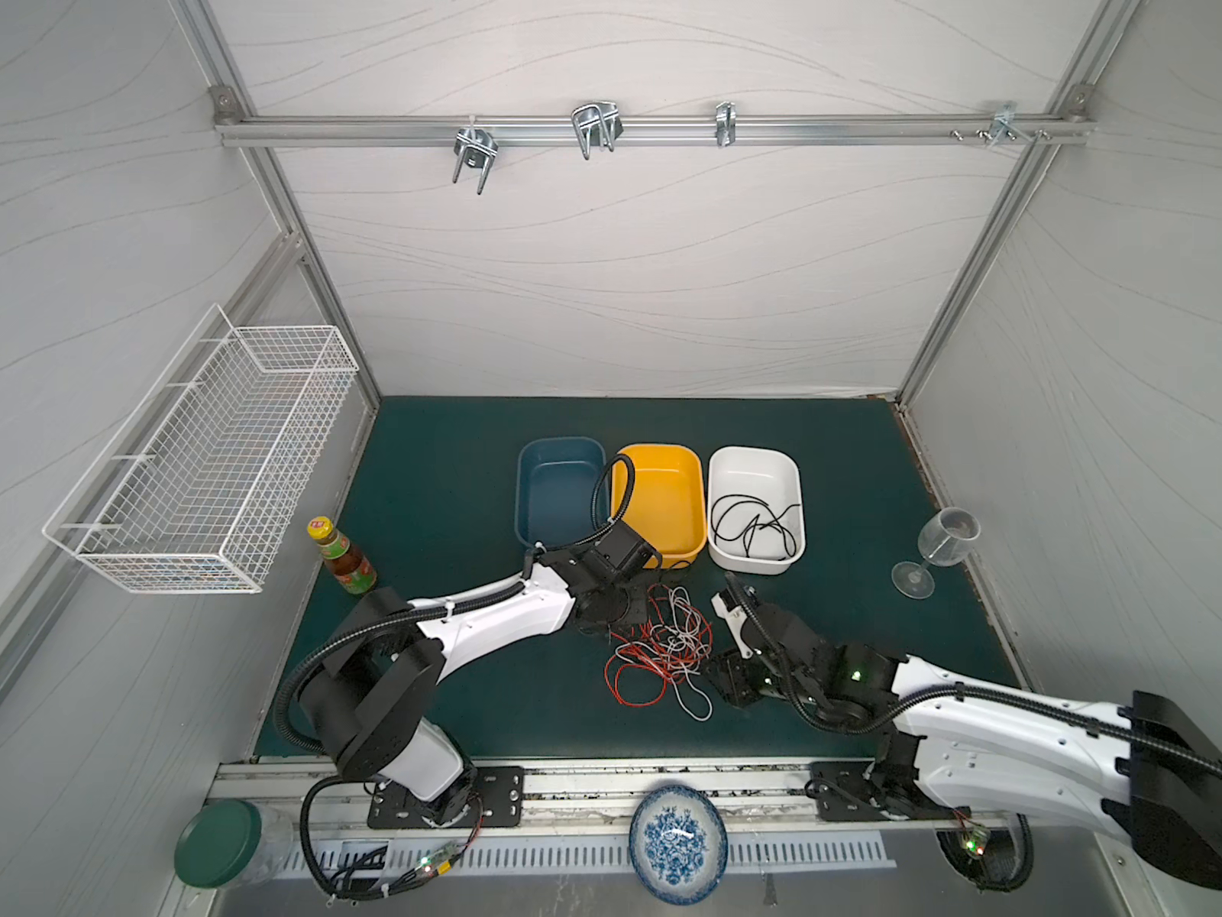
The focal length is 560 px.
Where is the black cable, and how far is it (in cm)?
(782, 528), 101.8 cm
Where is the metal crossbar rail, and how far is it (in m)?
(457, 131), 0.787 m
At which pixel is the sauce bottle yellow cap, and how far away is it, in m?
(355, 574), 0.887 m
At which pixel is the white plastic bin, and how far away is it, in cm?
(756, 525), 100.5 cm
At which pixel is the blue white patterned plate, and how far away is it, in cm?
(679, 838), 71.2 cm
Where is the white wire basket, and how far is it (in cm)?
(192, 491), 68.5 cm
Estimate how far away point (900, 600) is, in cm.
94.9
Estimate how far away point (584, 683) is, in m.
0.847
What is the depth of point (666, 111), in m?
0.821
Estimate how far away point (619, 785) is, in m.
0.771
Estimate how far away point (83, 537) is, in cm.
55.2
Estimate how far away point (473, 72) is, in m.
0.786
